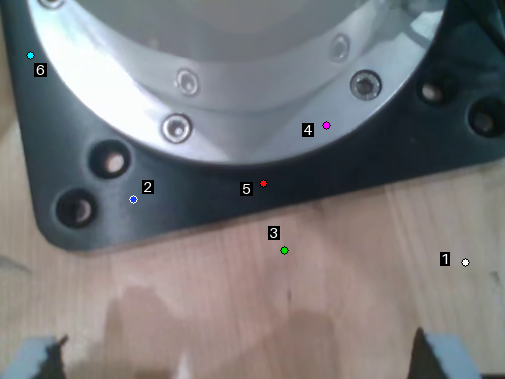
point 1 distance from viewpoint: 6.9 inches
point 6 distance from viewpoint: 7.2 inches
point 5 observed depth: 7.0 inches
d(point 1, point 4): 2.3 inches
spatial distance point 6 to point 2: 2.1 inches
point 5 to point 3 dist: 0.8 inches
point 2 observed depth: 7.0 inches
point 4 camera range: 6.5 inches
